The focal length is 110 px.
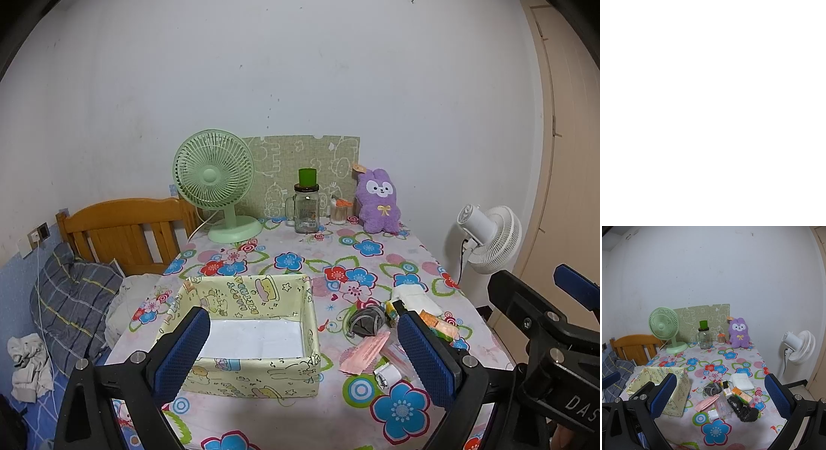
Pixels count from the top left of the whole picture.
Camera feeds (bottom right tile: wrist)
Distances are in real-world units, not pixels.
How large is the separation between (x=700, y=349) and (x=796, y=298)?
2.886ft

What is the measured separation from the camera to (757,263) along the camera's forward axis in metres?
0.60

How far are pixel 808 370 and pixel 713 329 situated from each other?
1.26m

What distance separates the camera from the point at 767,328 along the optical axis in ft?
2.51

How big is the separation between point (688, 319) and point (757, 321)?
527 millimetres

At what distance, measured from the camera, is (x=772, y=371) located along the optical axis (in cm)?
89.6

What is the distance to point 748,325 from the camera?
0.77 metres

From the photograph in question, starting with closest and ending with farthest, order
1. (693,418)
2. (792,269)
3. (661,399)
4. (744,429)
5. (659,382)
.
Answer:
(661,399) → (744,429) → (693,418) → (659,382) → (792,269)

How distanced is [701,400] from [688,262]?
861 millimetres

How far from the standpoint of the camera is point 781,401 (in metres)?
0.06

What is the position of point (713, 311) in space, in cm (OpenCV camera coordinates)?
(-0.7, -19.6, 76.0)

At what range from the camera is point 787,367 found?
886 millimetres

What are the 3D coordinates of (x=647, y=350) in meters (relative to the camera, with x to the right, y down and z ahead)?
(-0.662, 0.112, 0.900)

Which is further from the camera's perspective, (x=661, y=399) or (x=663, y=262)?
(x=663, y=262)

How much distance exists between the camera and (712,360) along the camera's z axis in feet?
1.85

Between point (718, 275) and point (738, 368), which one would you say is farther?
point (718, 275)

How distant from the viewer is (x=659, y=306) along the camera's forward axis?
76.6cm
